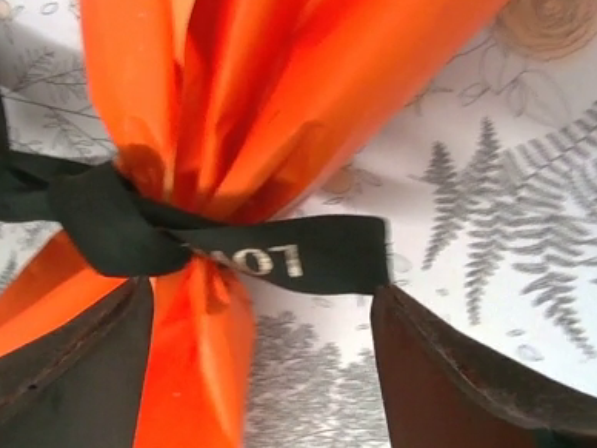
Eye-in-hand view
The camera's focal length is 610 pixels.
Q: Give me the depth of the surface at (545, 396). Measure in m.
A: 0.081
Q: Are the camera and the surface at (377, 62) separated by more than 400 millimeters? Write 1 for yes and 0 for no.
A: 0
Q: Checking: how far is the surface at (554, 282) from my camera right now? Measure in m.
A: 0.231
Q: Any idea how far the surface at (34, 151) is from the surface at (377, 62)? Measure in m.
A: 0.178
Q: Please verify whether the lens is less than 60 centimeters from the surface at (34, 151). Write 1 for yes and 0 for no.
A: 1
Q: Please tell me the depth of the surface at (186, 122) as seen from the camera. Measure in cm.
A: 19.3
